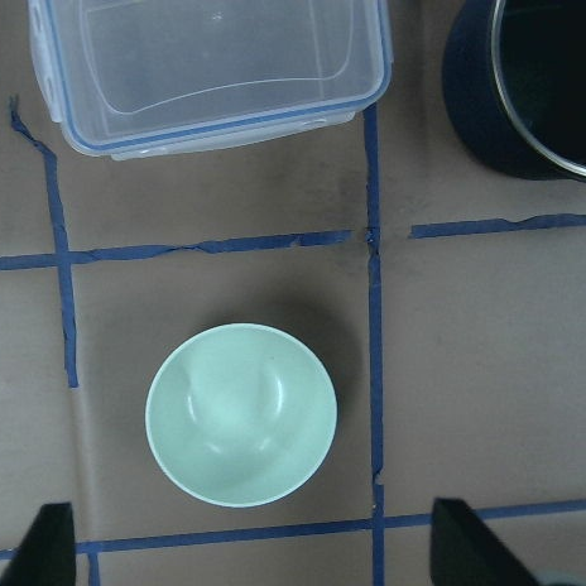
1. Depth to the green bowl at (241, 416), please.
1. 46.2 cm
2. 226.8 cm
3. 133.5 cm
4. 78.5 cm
1. 46.2 cm
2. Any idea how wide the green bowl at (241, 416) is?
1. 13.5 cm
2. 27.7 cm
1. 13.5 cm
